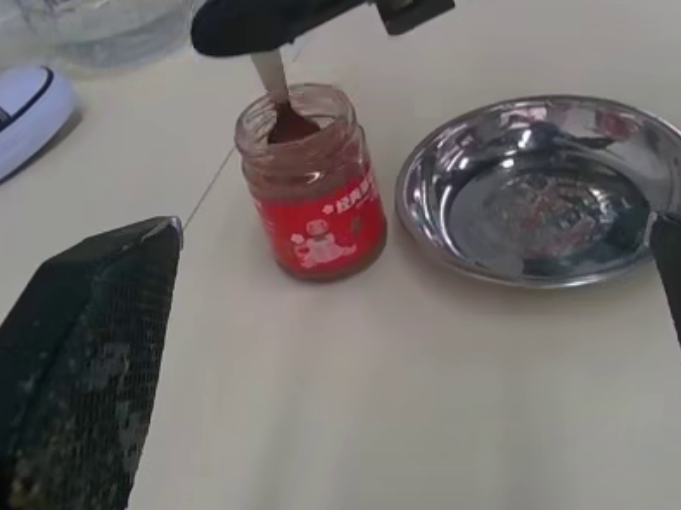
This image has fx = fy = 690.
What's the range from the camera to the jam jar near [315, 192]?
Roughly 29.0cm.
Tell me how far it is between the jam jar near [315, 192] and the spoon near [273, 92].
Roughly 4.7cm.
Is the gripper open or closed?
It is open.
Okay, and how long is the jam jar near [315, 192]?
Roughly 9.7cm.
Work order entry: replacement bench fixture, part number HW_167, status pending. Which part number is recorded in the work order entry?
The recorded part number is HW_167.
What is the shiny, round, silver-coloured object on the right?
A metal bowl or dish.
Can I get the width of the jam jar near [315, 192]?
Roughly 5.4cm.
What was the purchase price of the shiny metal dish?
The photo cannot show that.
